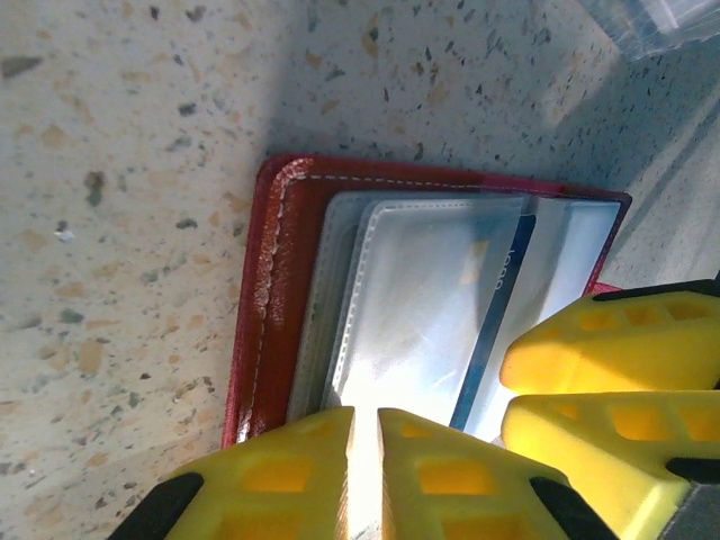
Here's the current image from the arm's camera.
Nearer to camera: the bench seen at column 114, row 169, or the spot at column 487, row 206? bench seen at column 114, row 169
Of the two, the spot at column 646, row 19 and the spot at column 349, row 386, which is closest to the camera? spot at column 349, row 386
What's the length of the vector from the card holder seen at column 276, row 282 to the bench seen at column 114, row 169 (cm)? Digits only. 2.8
